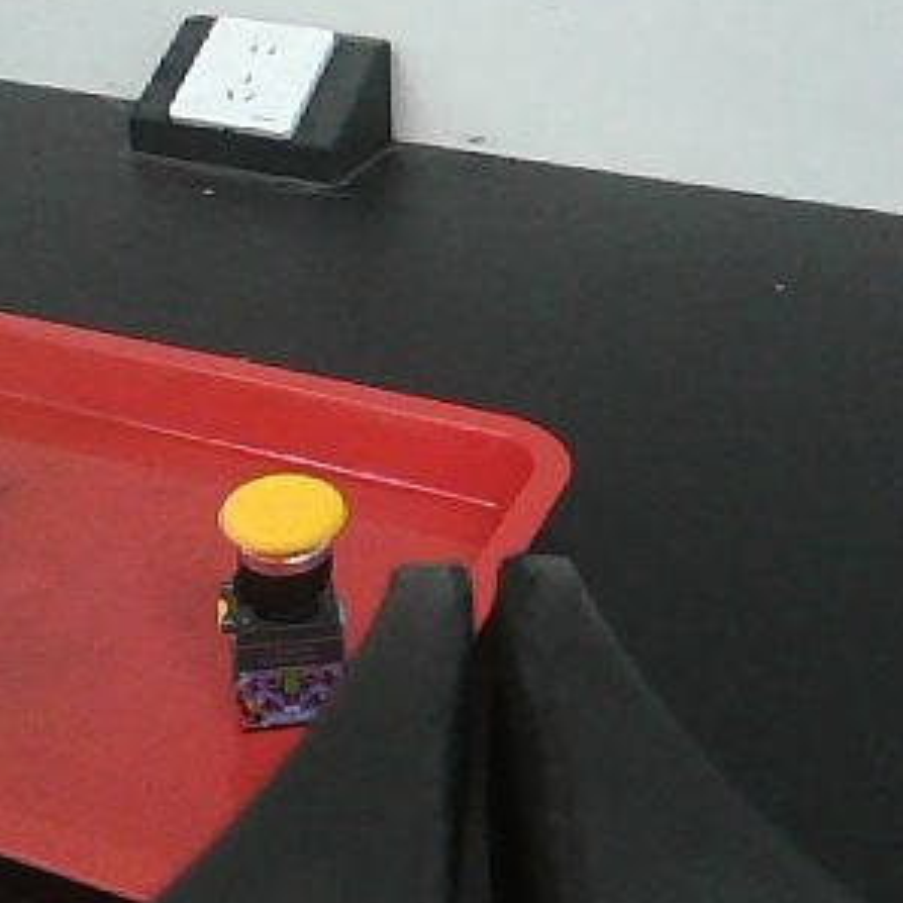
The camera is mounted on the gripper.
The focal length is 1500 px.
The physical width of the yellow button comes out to 1.5 inches.
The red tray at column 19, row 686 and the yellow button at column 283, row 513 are 4.6 inches apart.
